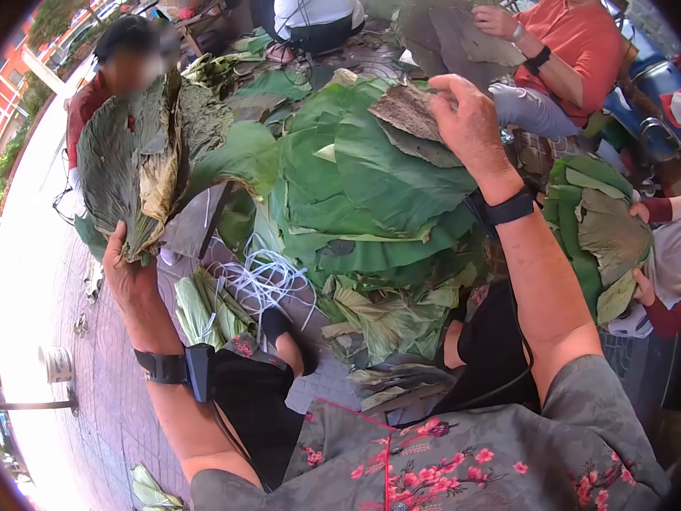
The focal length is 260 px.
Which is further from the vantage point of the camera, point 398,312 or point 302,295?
point 302,295

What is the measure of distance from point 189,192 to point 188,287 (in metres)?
0.605

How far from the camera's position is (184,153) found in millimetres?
245

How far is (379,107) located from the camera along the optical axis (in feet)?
1.537

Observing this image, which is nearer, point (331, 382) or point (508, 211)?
point (508, 211)

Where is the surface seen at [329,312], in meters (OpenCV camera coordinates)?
(-0.035, 0.176, 0.800)

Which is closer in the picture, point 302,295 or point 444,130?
point 444,130

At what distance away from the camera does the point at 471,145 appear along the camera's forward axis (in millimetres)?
230

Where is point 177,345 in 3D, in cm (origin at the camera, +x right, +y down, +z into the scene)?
(-19.9, 10.9, 25.9)

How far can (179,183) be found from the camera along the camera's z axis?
0.247 metres

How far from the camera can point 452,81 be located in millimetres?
228

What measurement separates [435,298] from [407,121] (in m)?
0.494

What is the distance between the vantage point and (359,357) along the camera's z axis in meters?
0.748

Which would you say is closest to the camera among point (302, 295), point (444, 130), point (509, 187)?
point (509, 187)

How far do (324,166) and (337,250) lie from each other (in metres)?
0.160

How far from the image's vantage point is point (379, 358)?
740 mm

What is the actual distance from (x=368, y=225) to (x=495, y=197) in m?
0.245

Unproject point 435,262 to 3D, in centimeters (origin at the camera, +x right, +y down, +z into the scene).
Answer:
(24.5, 1.9, 64.3)

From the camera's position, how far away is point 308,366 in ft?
2.581

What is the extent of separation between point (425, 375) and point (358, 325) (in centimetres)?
26.4

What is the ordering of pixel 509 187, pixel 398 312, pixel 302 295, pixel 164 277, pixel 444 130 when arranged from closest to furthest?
1. pixel 509 187
2. pixel 444 130
3. pixel 398 312
4. pixel 302 295
5. pixel 164 277

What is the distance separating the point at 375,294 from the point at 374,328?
0.106 metres

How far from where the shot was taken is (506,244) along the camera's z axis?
25.8 cm
